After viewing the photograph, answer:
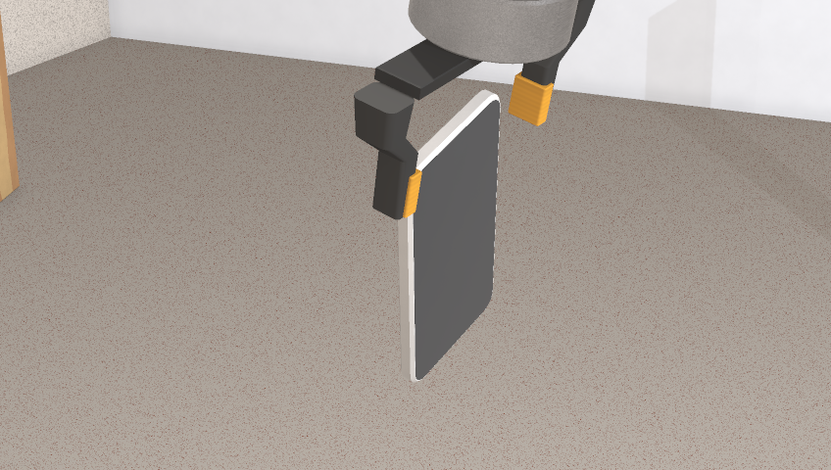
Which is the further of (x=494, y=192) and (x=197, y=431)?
(x=197, y=431)

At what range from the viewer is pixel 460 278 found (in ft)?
2.404

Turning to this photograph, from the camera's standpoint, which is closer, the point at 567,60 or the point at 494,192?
the point at 494,192

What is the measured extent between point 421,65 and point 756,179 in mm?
2544

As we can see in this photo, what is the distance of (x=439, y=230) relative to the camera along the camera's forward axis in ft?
2.262

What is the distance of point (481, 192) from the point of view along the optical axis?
710 millimetres

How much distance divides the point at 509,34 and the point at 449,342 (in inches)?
7.53

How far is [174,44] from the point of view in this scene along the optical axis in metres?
4.114

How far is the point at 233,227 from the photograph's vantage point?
286.7 centimetres

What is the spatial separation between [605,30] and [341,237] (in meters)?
1.050

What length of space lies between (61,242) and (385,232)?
575mm

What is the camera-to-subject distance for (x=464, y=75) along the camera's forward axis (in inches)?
148.38

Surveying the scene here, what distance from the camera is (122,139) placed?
336.4cm

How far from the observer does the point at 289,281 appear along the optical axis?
8.629 ft

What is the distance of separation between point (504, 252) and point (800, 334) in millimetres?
556

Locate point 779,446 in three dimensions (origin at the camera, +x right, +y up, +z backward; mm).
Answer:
(480, -278, -2089)

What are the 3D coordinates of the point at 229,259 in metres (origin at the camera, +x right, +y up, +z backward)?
(-0.319, -0.043, -2.722)

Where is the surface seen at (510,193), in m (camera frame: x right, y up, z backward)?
(0.180, 0.079, -3.018)

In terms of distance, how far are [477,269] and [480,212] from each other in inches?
1.48

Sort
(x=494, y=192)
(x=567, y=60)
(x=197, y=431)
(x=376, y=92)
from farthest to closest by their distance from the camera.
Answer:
(x=567, y=60), (x=197, y=431), (x=494, y=192), (x=376, y=92)

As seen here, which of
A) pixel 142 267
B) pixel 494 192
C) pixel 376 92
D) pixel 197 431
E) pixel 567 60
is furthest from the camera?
pixel 567 60

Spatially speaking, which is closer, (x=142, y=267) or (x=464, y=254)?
(x=464, y=254)

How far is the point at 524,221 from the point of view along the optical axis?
287.5 cm
